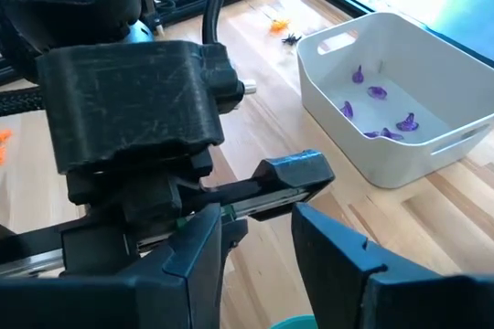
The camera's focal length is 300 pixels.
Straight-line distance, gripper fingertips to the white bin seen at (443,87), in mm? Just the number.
337
